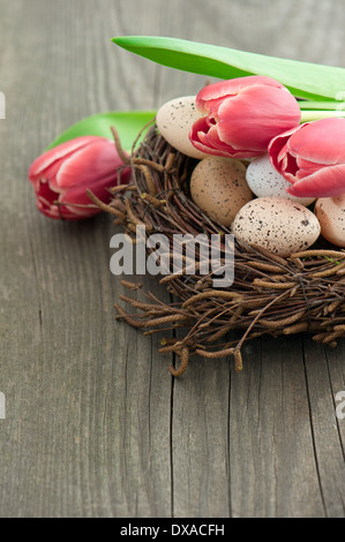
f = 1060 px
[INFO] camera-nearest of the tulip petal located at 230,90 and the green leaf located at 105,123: the tulip petal
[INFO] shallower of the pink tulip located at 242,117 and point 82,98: the pink tulip located at 242,117
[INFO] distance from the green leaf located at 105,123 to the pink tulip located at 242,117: 17.1cm
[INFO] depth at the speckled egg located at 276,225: 54.0cm
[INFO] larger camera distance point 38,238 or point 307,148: point 38,238
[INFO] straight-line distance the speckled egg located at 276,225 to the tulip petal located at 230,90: 7.4cm
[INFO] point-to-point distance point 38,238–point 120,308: 9.7cm
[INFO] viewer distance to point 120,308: 59.8cm
